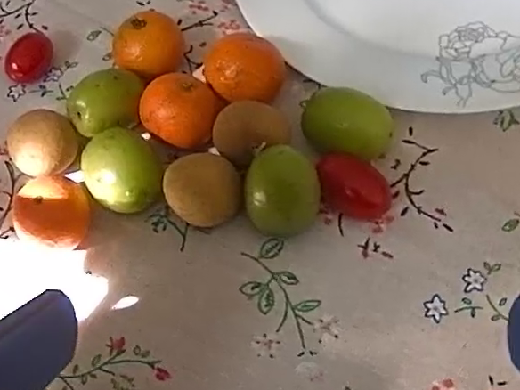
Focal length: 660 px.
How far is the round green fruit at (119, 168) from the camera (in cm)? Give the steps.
Actual size ≈ 3.3 cm
Opposite edges: (100, 133), (143, 209)
Size in the image = √((143 - 100)² + (209 - 133)²) = 87 px
Distance = focal length · actual size / size in the image = 660 · 3.3 / 87 = 25.0 cm
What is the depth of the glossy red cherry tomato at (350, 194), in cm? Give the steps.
Actual size ≈ 2.2 cm
Opposite edges: (346, 216), (359, 158)
Size in the image = √((359 - 346)² + (216 - 158)²) = 59 px
Distance = focal length · actual size / size in the image = 660 · 2.2 / 59 = 24.6 cm
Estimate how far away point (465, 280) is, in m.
0.241
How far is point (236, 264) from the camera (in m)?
0.244
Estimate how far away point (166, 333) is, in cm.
22.9
